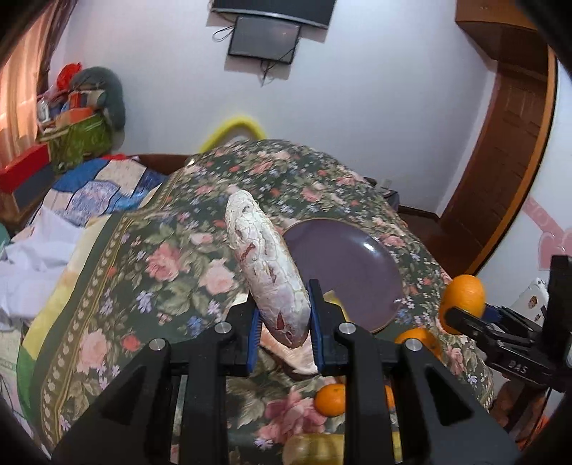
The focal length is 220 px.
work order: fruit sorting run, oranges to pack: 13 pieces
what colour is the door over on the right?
the door is brown.
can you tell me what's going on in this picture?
a black gripper holds up a long pale pinkish-white piece over a bed with some round orange fruit and a plate on it, while another gripper holds an orange at the right.
Is it the case that the spot at (205, 192) lies farther from the camera than the empty purple plate at (350, 258)? (yes/no)
Yes.
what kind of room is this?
a bedroom
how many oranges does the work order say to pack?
13 pieces
Depth to the small orange at (330, 398), please. (in centimetres)
14.4
